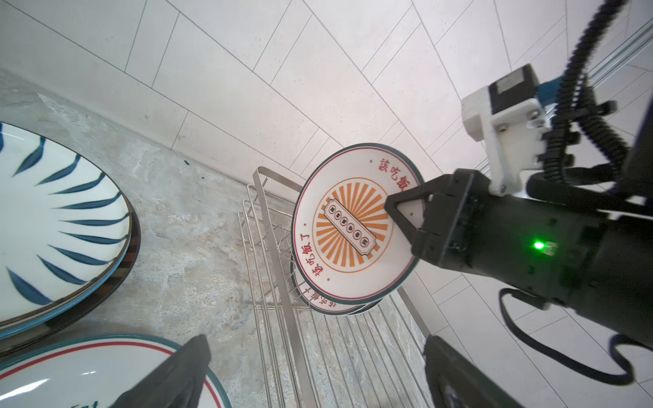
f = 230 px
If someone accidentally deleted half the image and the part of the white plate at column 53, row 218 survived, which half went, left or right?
Right

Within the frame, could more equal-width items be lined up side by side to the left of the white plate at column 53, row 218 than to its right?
No

